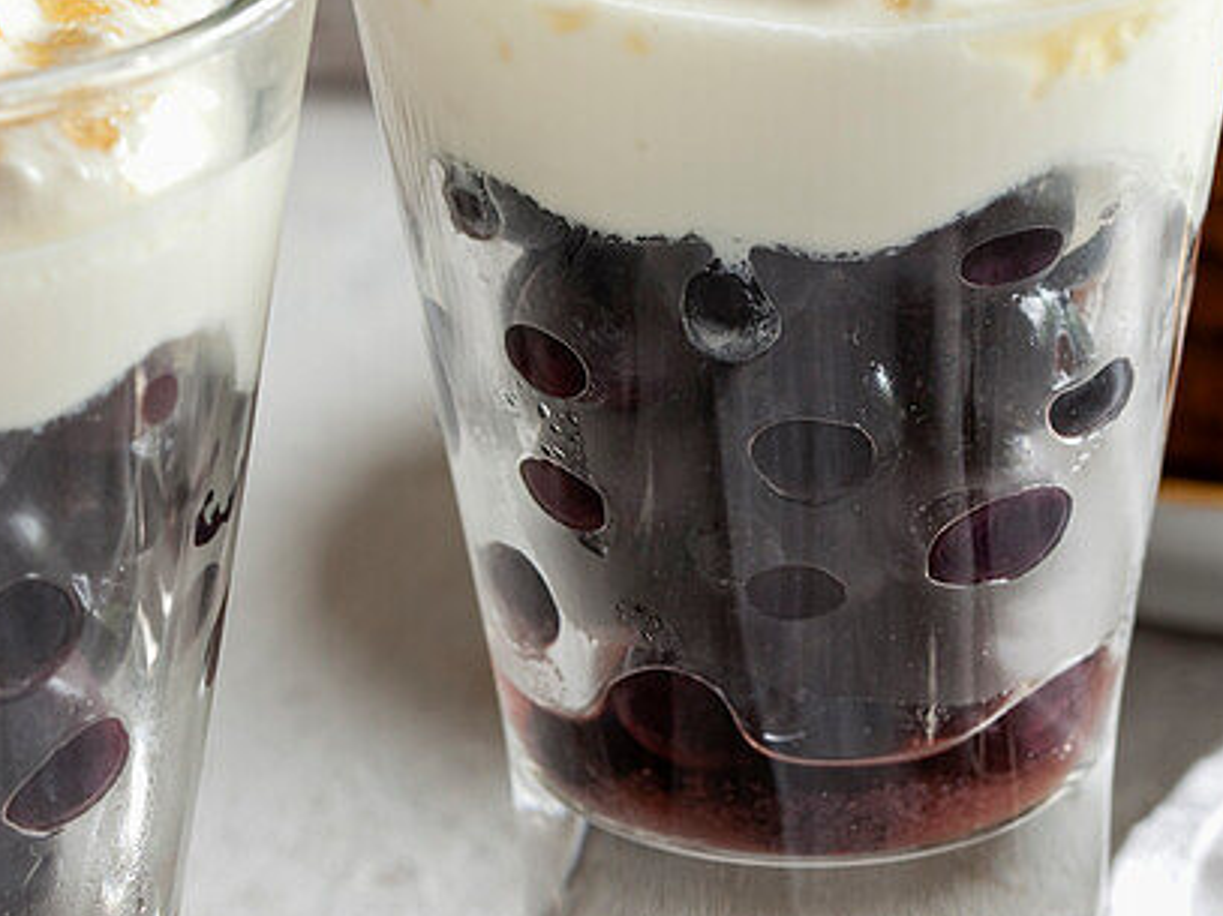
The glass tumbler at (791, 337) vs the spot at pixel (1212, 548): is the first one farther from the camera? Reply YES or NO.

NO.

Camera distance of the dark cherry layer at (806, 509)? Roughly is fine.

0.38 meters.

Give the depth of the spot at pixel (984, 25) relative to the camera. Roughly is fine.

0.36 meters.

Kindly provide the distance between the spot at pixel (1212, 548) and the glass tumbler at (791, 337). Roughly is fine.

0.09 meters.

